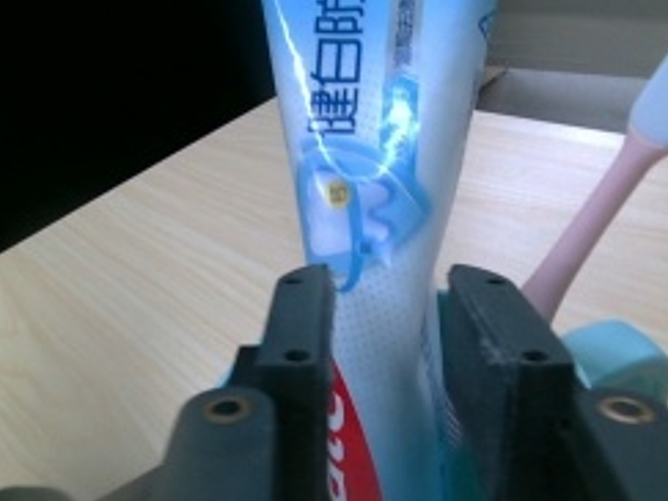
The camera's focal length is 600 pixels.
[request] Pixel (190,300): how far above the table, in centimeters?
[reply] Approx. 0.0 cm
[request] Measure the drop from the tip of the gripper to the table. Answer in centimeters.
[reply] Approx. 12.7 cm
